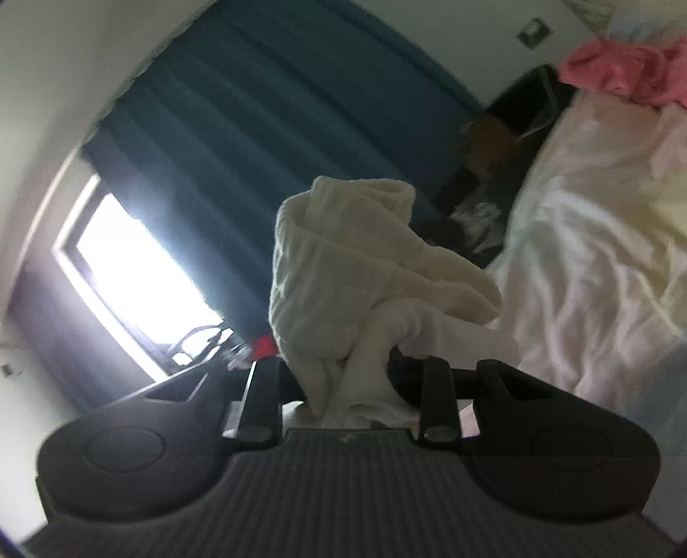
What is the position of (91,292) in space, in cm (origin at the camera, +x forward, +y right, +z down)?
(159.7, -170.3, 12.5)

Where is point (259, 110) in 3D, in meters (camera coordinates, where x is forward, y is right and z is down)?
(1.442, -0.461, -0.838)

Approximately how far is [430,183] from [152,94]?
1.701 meters

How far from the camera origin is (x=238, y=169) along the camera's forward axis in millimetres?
1481

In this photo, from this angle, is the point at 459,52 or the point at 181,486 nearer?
the point at 181,486

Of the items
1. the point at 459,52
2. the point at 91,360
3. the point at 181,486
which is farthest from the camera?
the point at 91,360

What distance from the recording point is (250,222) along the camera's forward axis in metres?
1.502

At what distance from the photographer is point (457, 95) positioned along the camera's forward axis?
1.463 metres

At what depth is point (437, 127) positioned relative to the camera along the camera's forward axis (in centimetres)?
148.0

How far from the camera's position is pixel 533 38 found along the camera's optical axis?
0.872m

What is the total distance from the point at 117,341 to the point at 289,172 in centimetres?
151.5

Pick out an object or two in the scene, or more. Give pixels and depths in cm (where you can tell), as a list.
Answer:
- blue curtain [266, 129]: 146.4 cm
- bright window [142, 283]
- cream bunched cloth [344, 266]

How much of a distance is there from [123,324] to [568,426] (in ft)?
7.165

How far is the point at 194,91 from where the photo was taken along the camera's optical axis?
1424 mm

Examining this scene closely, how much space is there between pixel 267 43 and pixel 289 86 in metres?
0.368

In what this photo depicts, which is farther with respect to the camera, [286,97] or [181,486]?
[286,97]

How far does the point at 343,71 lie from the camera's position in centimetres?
145.1

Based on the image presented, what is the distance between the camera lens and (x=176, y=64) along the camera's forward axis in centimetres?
140.8
